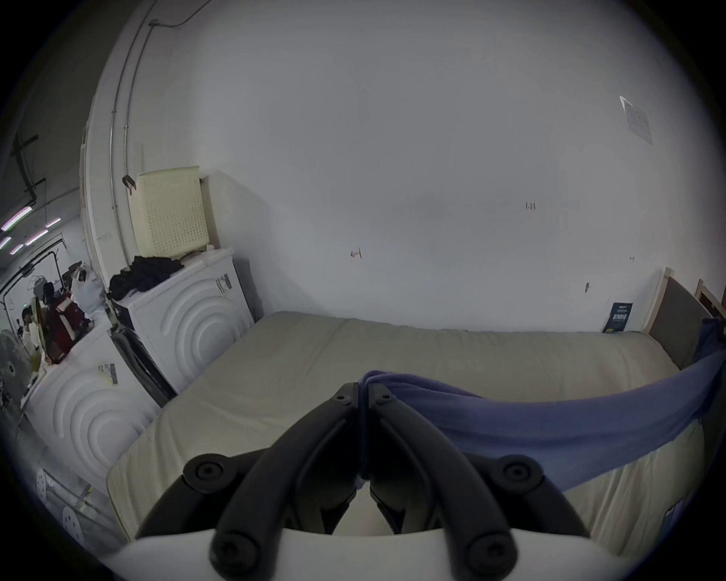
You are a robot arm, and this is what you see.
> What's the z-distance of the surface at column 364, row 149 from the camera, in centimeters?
64.7 centimeters
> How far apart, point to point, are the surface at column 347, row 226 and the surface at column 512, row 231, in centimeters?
60.8 centimeters
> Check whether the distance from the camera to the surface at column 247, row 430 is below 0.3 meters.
no
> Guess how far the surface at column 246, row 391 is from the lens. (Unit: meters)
0.556 meters
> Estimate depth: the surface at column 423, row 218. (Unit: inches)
27.4 inches
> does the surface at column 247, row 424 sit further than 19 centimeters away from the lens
yes
